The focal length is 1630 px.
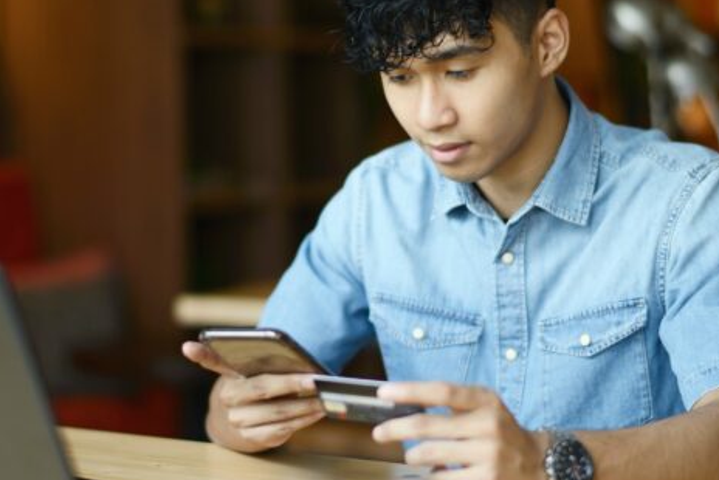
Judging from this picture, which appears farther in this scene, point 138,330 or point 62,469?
point 138,330

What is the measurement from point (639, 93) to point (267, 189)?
1.79 meters

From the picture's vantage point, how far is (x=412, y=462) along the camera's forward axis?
1367 millimetres

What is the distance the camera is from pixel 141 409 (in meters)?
4.78

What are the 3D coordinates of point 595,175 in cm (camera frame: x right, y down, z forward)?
(28, -8, 194)

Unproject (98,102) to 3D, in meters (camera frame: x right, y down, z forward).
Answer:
(-0.80, -0.42, 4.96)

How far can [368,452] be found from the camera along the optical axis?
3.74 metres

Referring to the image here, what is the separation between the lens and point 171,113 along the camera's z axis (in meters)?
4.84

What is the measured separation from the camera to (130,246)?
4.94 meters

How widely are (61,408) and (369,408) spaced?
3.21 meters

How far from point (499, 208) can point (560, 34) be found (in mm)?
227

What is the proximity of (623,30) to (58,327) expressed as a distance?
5.83ft

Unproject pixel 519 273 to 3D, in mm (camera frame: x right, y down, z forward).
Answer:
(190, 39, 1944)

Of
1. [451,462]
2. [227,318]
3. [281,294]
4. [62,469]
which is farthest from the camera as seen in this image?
[227,318]

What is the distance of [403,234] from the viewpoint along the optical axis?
6.69 feet

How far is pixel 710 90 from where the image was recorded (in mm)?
3995

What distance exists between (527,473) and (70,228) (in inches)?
149

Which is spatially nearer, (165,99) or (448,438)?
(448,438)

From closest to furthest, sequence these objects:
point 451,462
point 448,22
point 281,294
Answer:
point 451,462, point 448,22, point 281,294

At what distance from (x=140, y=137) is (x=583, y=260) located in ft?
10.3

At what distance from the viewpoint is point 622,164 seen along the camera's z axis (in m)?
1.95

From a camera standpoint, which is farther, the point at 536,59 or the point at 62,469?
the point at 536,59

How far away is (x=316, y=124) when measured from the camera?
18.7ft
